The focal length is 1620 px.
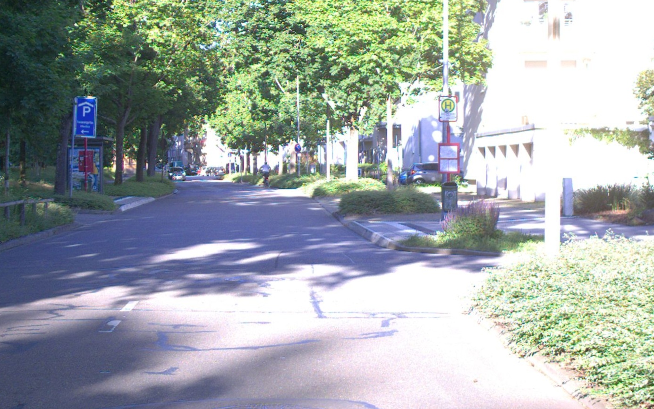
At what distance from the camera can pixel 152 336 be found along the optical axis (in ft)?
46.8

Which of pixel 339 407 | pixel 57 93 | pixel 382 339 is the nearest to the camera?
pixel 339 407

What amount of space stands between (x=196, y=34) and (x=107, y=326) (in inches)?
2425

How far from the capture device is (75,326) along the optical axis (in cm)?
1521

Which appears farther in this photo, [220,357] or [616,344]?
[220,357]

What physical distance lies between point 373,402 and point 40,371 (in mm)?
2837

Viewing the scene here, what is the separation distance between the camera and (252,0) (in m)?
66.2

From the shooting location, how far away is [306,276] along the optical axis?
21.0 metres

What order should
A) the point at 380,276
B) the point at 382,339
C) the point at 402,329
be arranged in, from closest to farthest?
the point at 382,339 → the point at 402,329 → the point at 380,276

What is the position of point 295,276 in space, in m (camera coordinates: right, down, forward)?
(-0.40, 0.92, 21.04)

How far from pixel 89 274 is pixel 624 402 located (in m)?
13.3

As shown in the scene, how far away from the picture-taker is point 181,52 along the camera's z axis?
74.9m

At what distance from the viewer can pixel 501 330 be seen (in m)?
14.8

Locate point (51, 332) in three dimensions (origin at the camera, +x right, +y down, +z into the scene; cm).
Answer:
(-248, 115, 1455)

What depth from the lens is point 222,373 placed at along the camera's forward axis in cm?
1174

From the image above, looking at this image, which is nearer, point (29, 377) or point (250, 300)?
point (29, 377)

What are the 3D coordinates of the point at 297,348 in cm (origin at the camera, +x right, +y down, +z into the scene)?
(-24, 119, 1341)

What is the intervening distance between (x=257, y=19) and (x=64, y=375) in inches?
2230

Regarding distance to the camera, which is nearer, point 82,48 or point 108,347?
point 108,347

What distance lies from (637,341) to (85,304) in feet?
29.0

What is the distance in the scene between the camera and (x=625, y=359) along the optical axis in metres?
10.2

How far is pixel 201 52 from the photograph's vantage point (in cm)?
7569

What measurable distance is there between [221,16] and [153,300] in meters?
56.6
